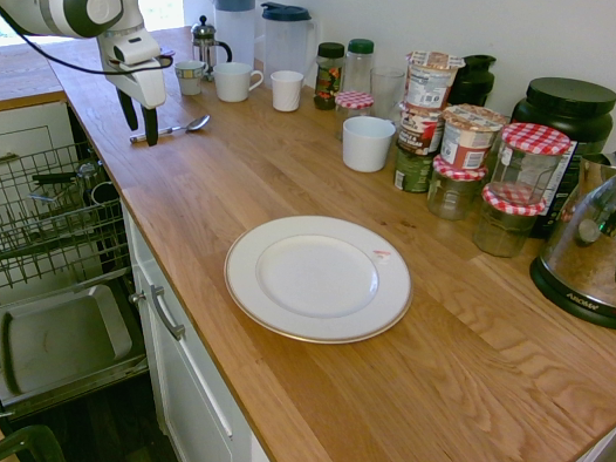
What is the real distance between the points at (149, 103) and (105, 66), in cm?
17.5
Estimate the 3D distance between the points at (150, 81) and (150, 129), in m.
0.114
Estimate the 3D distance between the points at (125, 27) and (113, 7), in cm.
6.1
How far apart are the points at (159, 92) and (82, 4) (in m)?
0.180
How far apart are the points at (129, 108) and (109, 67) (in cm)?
8.6
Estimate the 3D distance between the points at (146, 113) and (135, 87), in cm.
5.2
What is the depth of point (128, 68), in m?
0.740
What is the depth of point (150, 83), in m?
0.744
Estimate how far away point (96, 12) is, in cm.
65.1
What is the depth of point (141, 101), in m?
0.778
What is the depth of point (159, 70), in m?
0.748
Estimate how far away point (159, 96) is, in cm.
76.2
